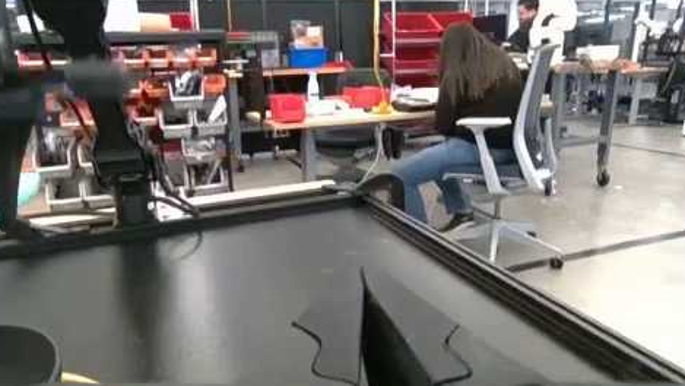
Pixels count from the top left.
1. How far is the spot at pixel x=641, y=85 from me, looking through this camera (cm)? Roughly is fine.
I'd estimate 569 centimeters.
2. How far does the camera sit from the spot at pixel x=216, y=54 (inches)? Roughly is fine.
Estimated at 91 inches.
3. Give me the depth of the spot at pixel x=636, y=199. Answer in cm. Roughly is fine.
I'd say 330 centimeters.
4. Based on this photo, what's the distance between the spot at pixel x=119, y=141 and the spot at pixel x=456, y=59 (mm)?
Estimated: 1847 millimeters.
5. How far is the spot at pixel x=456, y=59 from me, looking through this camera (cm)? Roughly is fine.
Its depth is about 219 centimeters.
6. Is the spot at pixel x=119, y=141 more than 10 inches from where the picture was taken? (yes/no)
yes
